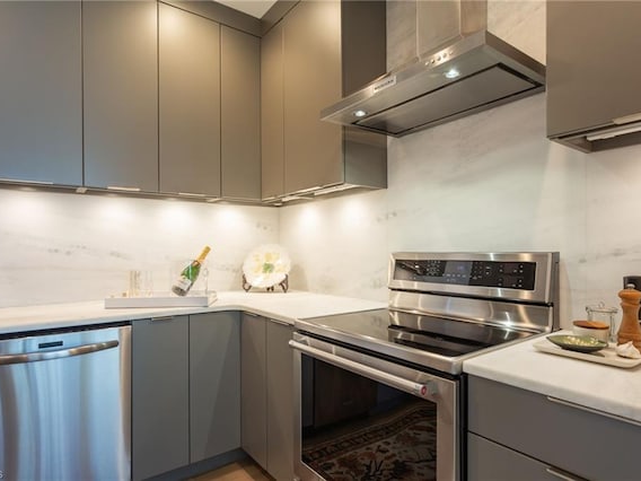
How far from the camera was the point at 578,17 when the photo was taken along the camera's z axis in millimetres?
1083

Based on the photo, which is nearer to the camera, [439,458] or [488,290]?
[439,458]

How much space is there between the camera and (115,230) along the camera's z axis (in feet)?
7.37

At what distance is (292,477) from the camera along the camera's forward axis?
160 centimetres

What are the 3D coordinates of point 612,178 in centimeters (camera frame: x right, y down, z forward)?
(95, -20, 125)

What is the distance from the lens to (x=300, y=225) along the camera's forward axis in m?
2.65

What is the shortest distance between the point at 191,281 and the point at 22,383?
2.72ft

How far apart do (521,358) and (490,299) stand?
1.63 feet

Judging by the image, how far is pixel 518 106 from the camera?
149 centimetres

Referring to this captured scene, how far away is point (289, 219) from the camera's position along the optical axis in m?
2.78

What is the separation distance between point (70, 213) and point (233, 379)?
4.25 feet

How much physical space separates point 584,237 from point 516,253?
22cm

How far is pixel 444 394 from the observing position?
1.01m

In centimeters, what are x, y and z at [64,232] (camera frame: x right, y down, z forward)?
(-142, -5, 209)

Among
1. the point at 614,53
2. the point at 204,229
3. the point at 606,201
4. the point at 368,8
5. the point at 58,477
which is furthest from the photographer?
the point at 204,229

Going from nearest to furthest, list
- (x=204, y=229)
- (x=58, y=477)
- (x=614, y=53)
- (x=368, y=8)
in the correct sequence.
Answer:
(x=614, y=53) → (x=58, y=477) → (x=368, y=8) → (x=204, y=229)

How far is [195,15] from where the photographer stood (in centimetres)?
224

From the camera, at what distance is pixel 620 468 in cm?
75

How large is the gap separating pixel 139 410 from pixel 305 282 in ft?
4.05

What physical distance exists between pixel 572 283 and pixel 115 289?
228 cm

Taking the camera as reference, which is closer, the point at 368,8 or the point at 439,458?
the point at 439,458

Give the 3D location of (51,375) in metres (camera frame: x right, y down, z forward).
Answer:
(-1.10, 0.55, 1.53)

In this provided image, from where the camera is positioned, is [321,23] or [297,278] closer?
[321,23]
